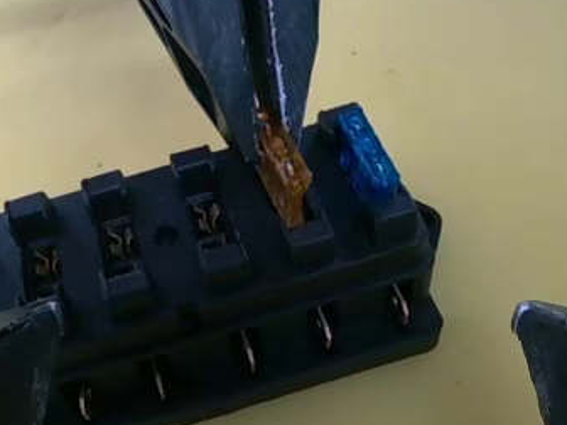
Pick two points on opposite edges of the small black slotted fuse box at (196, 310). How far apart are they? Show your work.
Physical size ≈ 4.8 cm
Edge pixels: (154, 170), (227, 412)
Size in the image = √((227 - 154)² + (412 - 170)²) = 253 px
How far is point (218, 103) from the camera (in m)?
0.110
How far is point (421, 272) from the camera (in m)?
0.118
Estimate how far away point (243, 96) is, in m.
0.110
